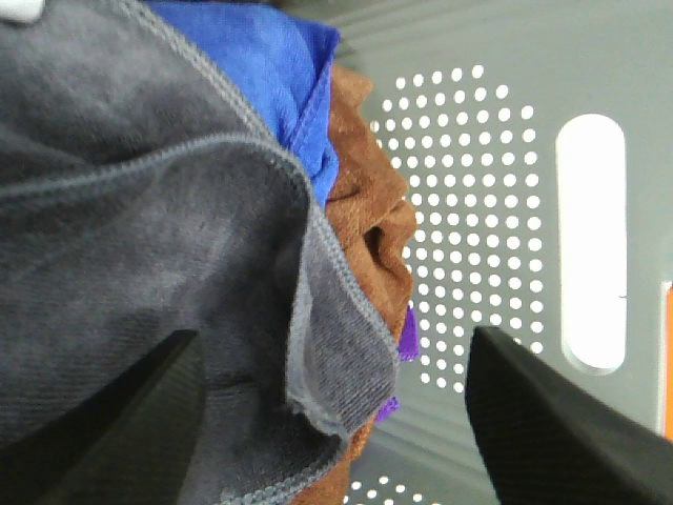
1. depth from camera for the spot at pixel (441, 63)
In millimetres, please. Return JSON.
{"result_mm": 244}
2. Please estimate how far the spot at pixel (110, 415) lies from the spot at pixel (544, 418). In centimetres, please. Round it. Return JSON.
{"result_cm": 7}
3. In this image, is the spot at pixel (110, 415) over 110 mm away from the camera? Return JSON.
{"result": false}
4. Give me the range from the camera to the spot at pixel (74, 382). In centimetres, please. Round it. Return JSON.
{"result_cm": 12}
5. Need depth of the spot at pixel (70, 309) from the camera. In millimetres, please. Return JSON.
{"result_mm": 125}
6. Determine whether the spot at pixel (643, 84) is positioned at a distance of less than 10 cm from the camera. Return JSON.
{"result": false}
